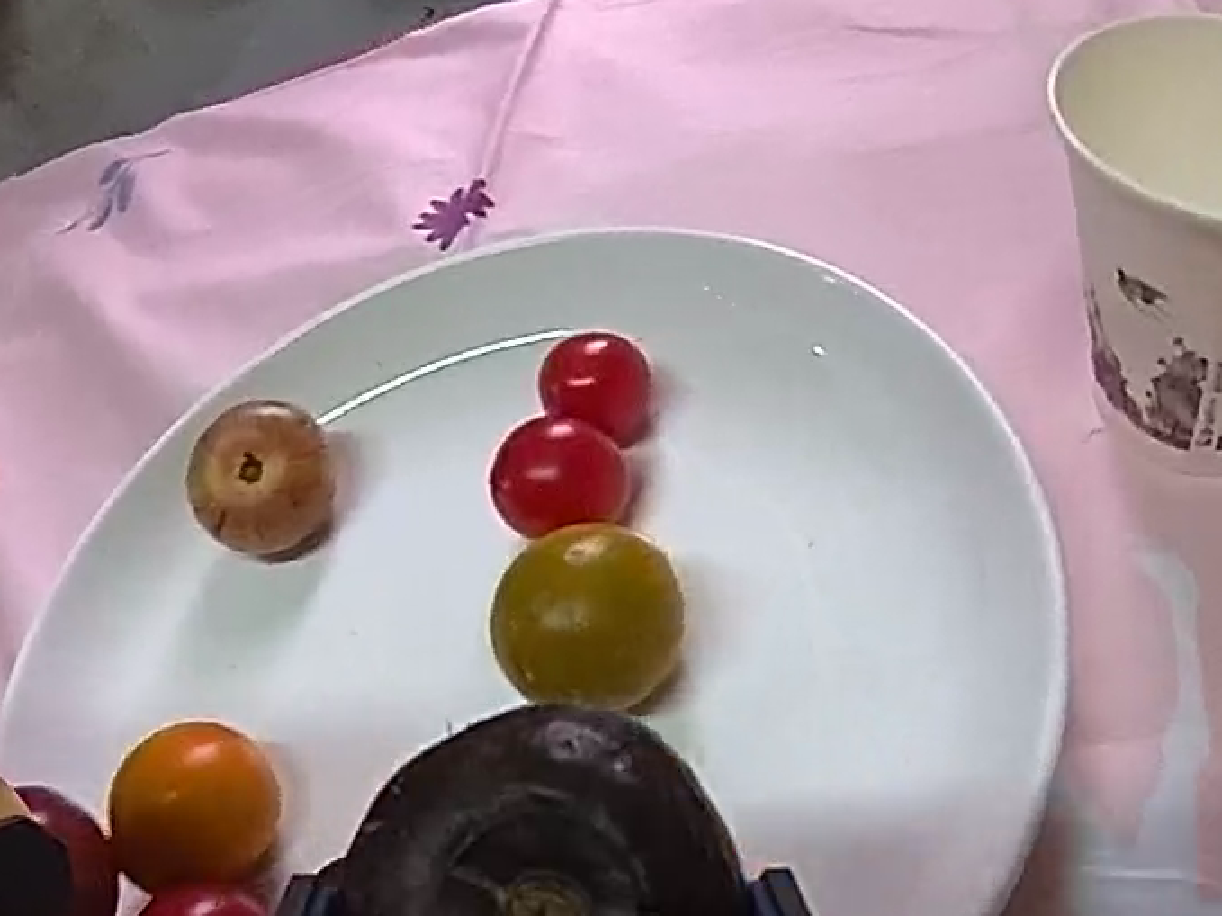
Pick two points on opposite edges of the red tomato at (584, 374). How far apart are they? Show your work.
Actual span ≈ 2.8 cm
Edge pixels: (545, 358), (651, 403)
Apparent span = √((651 − 545)² + (403 − 358)²) = 115 px
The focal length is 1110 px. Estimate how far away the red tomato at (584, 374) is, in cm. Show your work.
Depth = focal length × actual span / apparent span = 1110 × 2.8 / 115 = 27.0 cm
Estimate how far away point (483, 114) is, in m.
0.39
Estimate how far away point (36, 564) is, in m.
0.35
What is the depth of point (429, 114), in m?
0.40
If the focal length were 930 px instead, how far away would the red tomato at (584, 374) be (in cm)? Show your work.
Depth = focal length × actual span / apparent span = 930 × 2.8 / 115 = 22.6 cm
